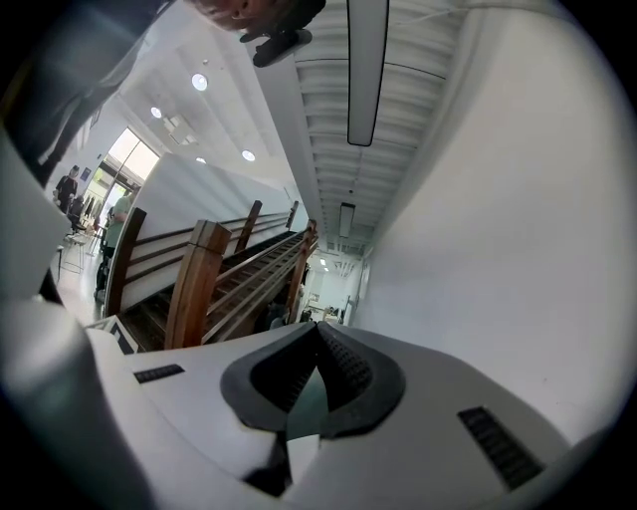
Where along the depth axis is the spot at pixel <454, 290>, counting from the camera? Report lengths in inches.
21.0 in

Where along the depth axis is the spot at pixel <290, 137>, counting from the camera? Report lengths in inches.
50.8 in

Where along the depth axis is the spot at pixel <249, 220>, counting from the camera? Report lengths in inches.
127.8 in

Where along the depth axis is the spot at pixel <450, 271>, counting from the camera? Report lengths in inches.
23.4 in

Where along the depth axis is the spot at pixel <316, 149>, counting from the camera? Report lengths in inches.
62.2 in

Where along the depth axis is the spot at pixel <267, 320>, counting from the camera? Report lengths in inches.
74.7 in

